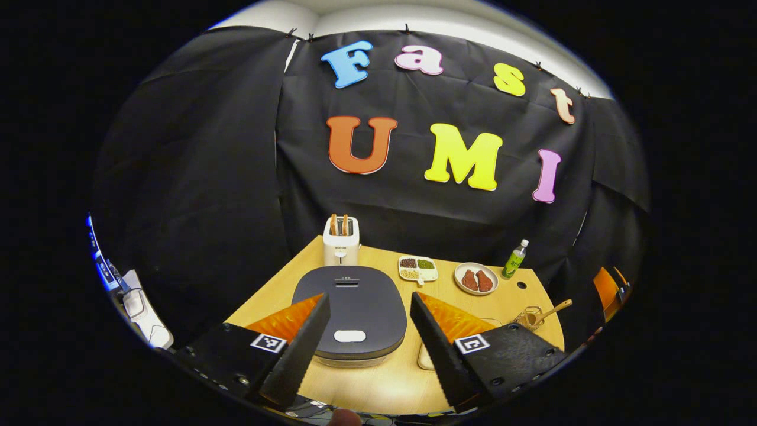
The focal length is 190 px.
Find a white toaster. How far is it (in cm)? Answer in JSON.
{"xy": [341, 243], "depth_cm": 55.3}
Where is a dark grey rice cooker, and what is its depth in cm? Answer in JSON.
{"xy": [349, 296], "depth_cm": 30.8}
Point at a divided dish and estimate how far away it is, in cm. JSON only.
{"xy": [418, 268], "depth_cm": 68.2}
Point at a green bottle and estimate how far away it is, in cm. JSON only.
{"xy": [516, 259], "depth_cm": 56.5}
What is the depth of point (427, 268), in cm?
68.2
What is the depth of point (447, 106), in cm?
64.0
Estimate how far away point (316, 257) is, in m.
0.731
